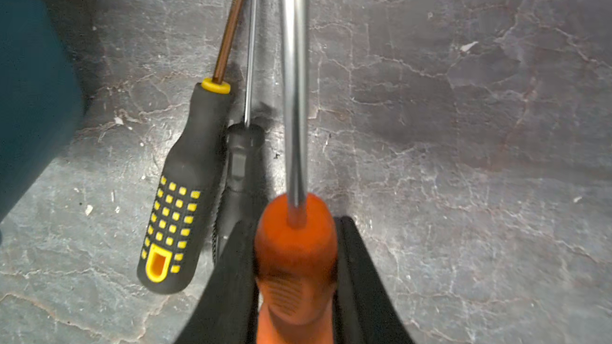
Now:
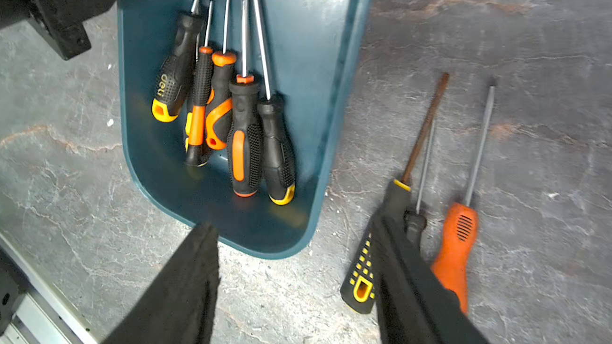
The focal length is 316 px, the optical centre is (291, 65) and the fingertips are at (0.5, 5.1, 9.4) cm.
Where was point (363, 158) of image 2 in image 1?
[162, 53]
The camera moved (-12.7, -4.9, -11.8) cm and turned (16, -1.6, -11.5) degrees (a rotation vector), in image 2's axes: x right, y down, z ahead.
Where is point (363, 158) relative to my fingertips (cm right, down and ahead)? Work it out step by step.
In image 1: (162, 53)
Lens distortion: small
Without the rotation = (162, 53) rotated by (-16, 1.6, 11.5) degrees = (166, 117)
Parallax in x = 166 − 363 = -197 px
Pixels from centre = 166 − 291 = -125 px
Depth = (focal length × move right − pixels from centre × move ahead) ÷ parallax = (316 × (-12.7) − (-125) × (-11.8)) ÷ (-197) = (-4013.2 − 1475) ÷ (-197) = -5488.2 ÷ (-197) = 27.9 cm
Right of the camera ≈ 6.3 cm
Down from the camera ≈ 7.6 cm
Offset = (right, down, depth) − fingertips = (6.3, 7.6, 27.9) − (0.5, 5.1, 9.4) = (5.8, 2.5, 18.5) cm
Between the fingers? no
